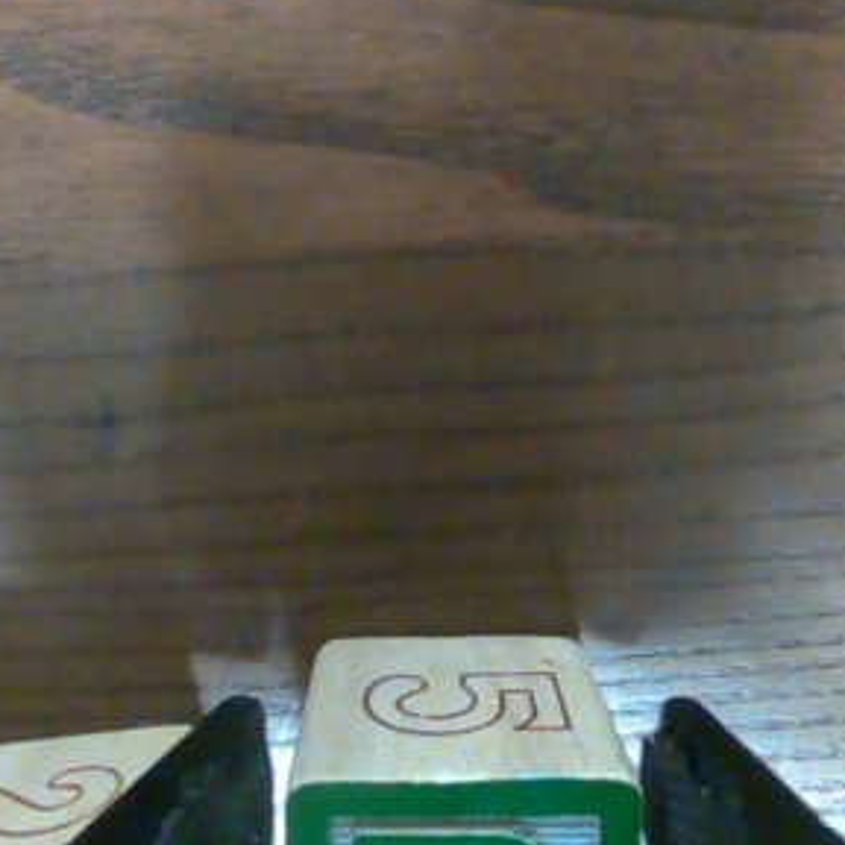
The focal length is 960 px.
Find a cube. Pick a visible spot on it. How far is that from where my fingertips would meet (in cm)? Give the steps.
Where the fingertips would meet: at (440, 755), depth ~ 9.5 cm
Cube: at (465, 784), depth ~ 7.9 cm
Ahead = object depth - fingertip depth = 7.9 - 9.5 = -1.6 cm
Right of the fingertips ~ 0.2 cm
Down from the fingertips ~ -0.3 cm
Distance = sqrt(ahead**2 + right**2 + down**2) = sqrt((-1.6)**2 + 0.2**2 + (-0.3)**2) = 1.6 cm
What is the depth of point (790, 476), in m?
0.106
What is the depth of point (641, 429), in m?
0.105
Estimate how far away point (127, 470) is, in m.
0.104
